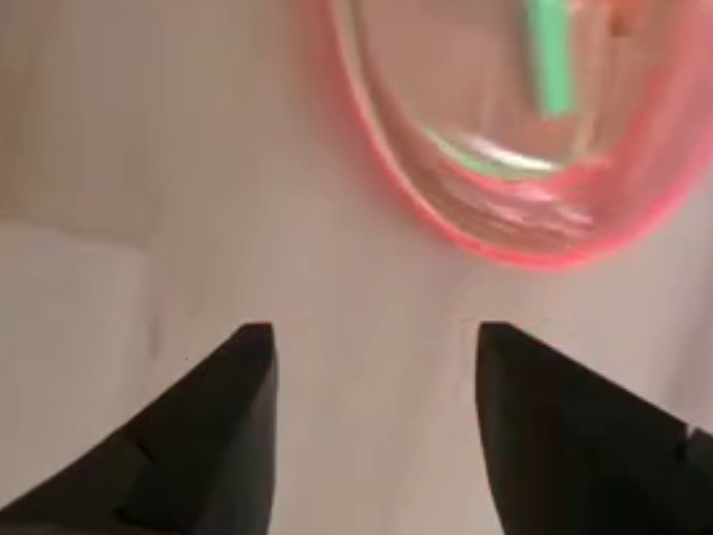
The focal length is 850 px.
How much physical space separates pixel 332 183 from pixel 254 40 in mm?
39

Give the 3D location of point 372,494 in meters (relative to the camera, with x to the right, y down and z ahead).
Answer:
(0.004, 0.061, 0.232)

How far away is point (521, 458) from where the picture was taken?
93 mm

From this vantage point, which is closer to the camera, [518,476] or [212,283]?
[518,476]

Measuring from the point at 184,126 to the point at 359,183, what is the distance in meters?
0.048

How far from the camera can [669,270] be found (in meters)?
0.283

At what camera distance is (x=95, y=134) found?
0.164 metres

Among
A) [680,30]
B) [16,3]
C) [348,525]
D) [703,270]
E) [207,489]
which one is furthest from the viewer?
[703,270]

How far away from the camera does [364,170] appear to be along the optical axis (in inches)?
8.01

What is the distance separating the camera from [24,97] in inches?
6.07

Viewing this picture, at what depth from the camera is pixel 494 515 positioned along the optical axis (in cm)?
26.3

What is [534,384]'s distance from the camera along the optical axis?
0.292 feet

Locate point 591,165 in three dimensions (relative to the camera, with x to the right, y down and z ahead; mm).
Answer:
(67, -30, 246)

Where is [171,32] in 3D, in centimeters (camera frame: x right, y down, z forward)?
(-3.8, -4.8, 16.7)

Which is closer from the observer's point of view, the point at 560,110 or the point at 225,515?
the point at 225,515

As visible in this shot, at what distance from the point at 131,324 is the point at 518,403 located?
10.8cm

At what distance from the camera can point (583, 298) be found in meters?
0.261

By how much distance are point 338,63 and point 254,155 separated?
2.9 centimetres

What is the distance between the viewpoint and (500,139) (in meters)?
0.226

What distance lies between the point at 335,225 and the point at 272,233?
1.7 cm

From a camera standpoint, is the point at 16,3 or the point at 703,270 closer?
the point at 16,3

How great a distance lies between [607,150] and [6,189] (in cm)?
16.8

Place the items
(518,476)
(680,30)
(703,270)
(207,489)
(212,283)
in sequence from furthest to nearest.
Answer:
(703,270) → (680,30) → (212,283) → (518,476) → (207,489)
